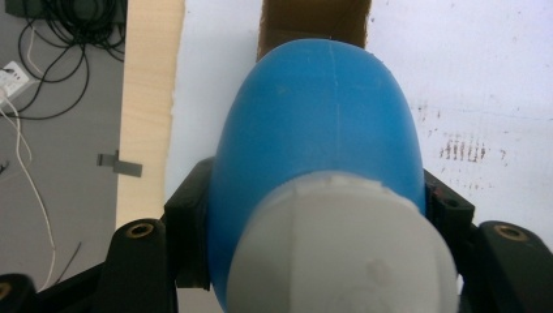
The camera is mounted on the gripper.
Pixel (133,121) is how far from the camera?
444 mm, roughly.
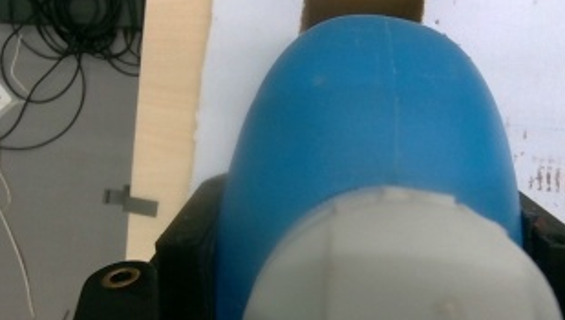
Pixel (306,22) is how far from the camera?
327 mm, roughly.
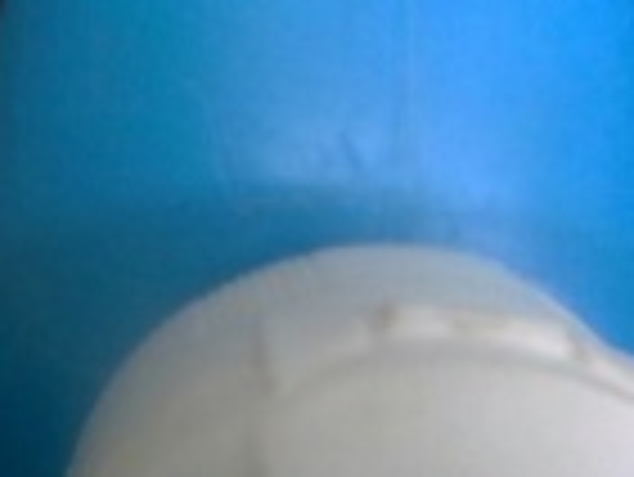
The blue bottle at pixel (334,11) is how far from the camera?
72 mm, roughly.
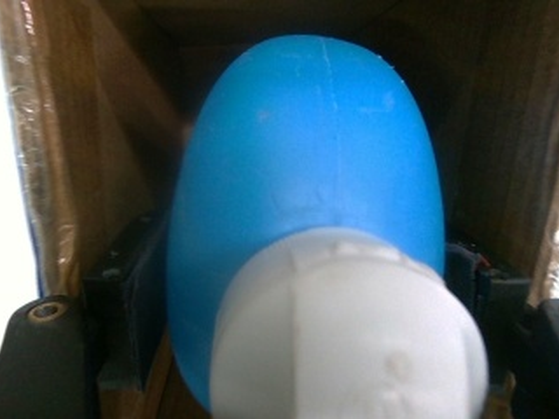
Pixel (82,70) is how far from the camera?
65 mm, roughly.
